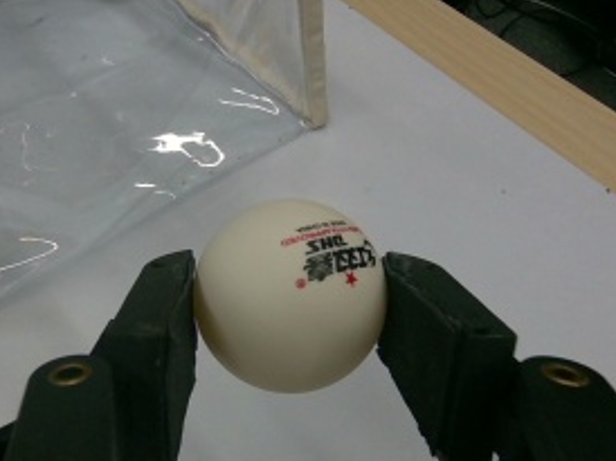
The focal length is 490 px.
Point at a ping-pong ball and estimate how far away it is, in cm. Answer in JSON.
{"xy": [291, 277], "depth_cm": 7.7}
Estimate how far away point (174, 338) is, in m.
0.07
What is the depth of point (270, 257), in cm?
7.9
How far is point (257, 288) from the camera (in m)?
0.08
